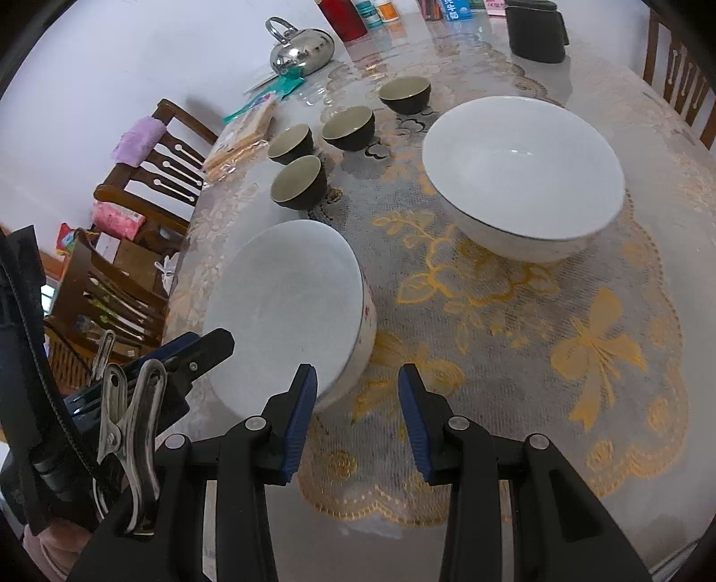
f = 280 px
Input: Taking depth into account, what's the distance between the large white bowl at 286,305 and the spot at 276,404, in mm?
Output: distance from the large white bowl at 286,305 to the spot at 276,404 is roughly 103 millimeters
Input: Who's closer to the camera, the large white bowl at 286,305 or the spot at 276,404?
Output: Of the large white bowl at 286,305 and the spot at 276,404, the camera is closer to the spot at 276,404.
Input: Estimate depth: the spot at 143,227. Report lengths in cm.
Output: The camera is separated from the spot at 143,227 by 116.4 centimeters.
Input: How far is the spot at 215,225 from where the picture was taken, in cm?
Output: The spot at 215,225 has a depth from the camera of 34.3 centimeters.
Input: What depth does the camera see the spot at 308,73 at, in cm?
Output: The camera sees the spot at 308,73 at a depth of 44.2 centimeters.
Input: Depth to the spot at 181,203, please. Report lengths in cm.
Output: From the lens, the spot at 181,203 is about 69.4 centimeters away.
